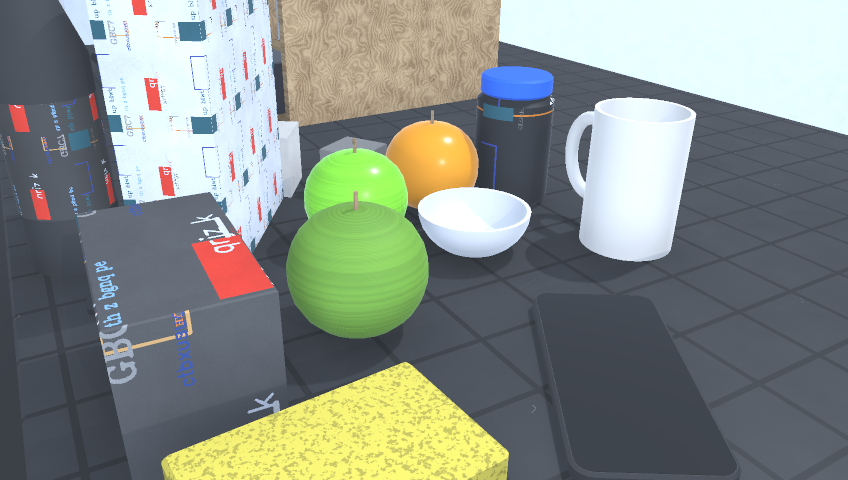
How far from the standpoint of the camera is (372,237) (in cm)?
36.0

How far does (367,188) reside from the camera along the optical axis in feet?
1.513

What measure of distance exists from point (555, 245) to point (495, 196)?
0.191ft

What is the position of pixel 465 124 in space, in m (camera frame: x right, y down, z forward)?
(0.047, -0.132, 0.788)

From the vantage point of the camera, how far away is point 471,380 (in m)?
0.362

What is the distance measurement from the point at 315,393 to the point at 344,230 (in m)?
0.085

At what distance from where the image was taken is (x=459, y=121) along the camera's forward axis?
79.9 centimetres

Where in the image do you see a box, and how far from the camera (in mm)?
[181, 325], 271 mm

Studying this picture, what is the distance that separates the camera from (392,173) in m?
0.477

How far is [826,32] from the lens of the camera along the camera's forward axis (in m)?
3.114

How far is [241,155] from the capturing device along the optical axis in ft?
1.492

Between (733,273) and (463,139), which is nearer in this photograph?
(733,273)

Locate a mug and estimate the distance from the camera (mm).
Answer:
(631, 175), 462 mm

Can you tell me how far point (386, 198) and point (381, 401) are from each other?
0.657 feet

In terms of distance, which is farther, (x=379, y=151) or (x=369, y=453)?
(x=379, y=151)

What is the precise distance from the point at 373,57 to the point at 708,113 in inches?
16.27

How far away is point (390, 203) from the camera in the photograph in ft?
1.542

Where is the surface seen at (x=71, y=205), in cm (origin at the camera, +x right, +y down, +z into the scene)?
(-22.4, -2.2, 43.8)

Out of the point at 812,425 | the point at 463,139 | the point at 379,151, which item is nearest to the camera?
the point at 812,425
